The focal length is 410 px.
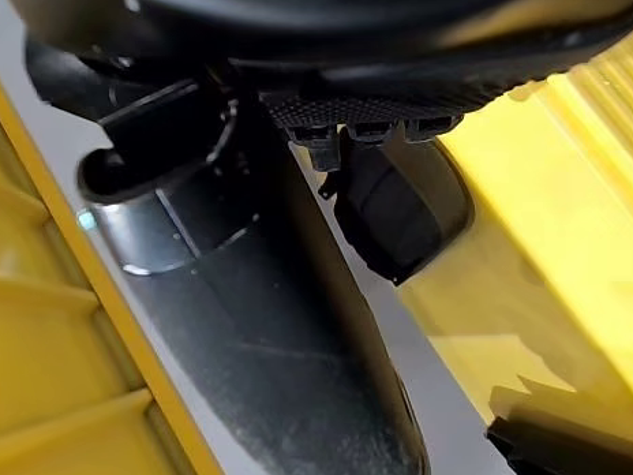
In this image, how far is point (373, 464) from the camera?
0.284 feet

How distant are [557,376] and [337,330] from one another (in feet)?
1.25

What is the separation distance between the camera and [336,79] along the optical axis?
56 millimetres

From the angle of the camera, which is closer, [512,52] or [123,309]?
[512,52]

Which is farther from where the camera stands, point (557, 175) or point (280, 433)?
point (557, 175)

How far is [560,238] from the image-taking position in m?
0.27

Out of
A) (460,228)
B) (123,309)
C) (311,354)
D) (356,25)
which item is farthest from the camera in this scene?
(123,309)

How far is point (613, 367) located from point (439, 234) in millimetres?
152

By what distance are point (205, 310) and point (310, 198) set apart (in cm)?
2.5

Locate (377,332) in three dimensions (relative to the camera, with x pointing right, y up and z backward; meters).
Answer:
(0.013, -0.019, -0.084)

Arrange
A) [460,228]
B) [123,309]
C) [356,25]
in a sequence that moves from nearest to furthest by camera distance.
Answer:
[356,25]
[460,228]
[123,309]

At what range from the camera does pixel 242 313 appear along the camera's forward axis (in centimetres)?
6.6

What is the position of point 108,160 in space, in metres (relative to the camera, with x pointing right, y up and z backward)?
(-0.030, 0.011, -0.061)

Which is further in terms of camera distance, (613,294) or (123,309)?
(123,309)

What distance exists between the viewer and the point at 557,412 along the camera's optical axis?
1.339ft

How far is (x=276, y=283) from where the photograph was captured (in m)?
0.07

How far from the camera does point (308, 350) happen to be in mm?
71

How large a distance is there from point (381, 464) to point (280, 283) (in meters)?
0.05

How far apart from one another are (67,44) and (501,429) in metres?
0.60

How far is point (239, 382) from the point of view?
0.07 m

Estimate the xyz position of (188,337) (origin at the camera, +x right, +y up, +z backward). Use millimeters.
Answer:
(-21, -16, -69)

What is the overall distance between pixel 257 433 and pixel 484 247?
0.32 m

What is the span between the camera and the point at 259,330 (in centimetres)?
6.8
